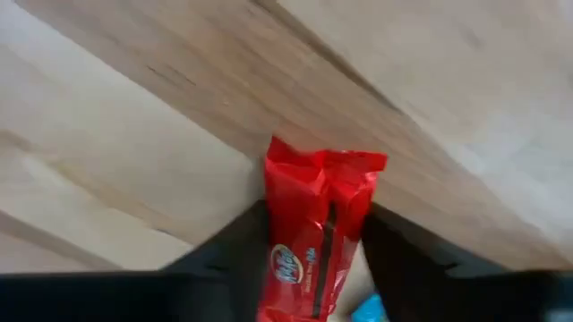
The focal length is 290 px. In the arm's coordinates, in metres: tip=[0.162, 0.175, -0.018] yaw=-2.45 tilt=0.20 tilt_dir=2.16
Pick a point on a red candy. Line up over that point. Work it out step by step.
Red candy: at (320, 223)
Spot straight below the gripper: (320, 210)
Offset right in the image ≈ -0.002 m
Offset up in the image ≈ 0.013 m, ignoring height (the point only appears below the landing spot because of the viewpoint)
Image right, in the arm's axes = (cos(yaw), sin(yaw)) = (cos(-2.45), sin(-2.45)) = (-0.770, -0.638)
Image up, in the arm's axes = (-sin(yaw), cos(yaw)) = (0.638, -0.770)
Move = offset right · image right + offset up · image up = -0.002 · (-0.770, -0.638) + 0.013 · (0.638, -0.770) = (0.010, -0.009) m
Goal = tip + move = (0.162, 0.175) + (0.010, -0.009) = (0.172, 0.166) m
Length of the move = √(0.010² + (-0.009)²) = 0.013 m
Already lined up (within 0.02 m)? 0.013 < 0.02, so yes
